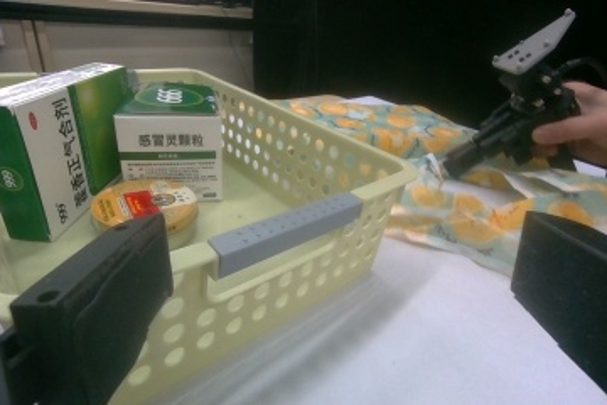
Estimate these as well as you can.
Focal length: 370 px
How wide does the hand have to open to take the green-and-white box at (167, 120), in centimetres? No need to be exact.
I'd estimate 7 cm.
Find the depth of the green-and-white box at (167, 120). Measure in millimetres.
About 270 mm.
